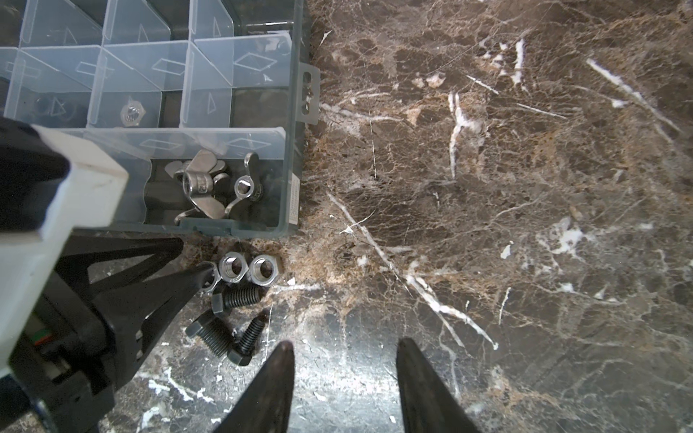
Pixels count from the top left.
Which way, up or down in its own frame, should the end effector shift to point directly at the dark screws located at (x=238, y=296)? down
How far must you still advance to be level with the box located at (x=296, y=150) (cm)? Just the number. 11.9
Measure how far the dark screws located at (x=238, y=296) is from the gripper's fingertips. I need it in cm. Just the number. 13.0
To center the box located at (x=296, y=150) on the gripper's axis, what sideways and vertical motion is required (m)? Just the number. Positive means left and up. 0.035, 0.046
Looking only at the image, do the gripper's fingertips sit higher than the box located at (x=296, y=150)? no
